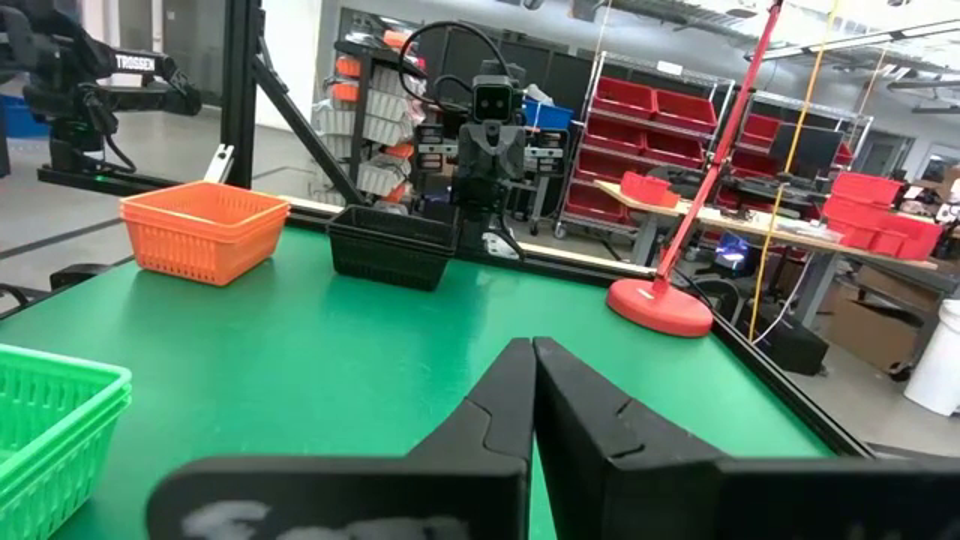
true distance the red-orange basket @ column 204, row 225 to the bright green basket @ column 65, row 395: 25.2 centimeters
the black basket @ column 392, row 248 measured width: 13.7 centimeters
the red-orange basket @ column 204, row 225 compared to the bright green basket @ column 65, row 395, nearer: The bright green basket
